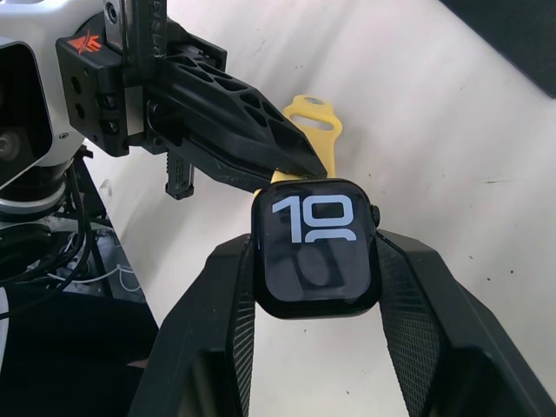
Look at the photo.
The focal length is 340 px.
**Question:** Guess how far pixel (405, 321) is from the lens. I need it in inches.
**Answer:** 2.9

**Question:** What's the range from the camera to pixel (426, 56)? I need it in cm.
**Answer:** 17.2

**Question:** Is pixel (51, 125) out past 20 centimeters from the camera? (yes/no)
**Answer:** no

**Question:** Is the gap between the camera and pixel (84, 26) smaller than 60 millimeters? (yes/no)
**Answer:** no

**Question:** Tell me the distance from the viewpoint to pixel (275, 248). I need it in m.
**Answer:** 0.091

